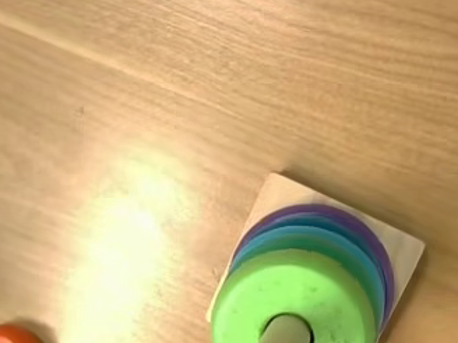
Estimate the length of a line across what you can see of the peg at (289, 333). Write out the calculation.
Actual span ≈ 1.5 cm
Edges: (262, 332), (312, 335)
Apparent span = √((312 - 262)² + (335 - 332)²) = 50 px
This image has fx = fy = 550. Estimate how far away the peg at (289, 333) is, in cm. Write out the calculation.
Depth = focal length · actual span / apparent span = 550 · 1.5 / 50 = 16.5 cm
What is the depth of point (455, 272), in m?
0.27
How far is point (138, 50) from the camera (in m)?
0.29
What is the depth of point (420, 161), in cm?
27.0
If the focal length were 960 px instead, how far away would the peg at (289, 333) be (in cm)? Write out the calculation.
Depth = focal length · actual span / apparent span = 960 · 1.5 / 50 = 28.8 cm
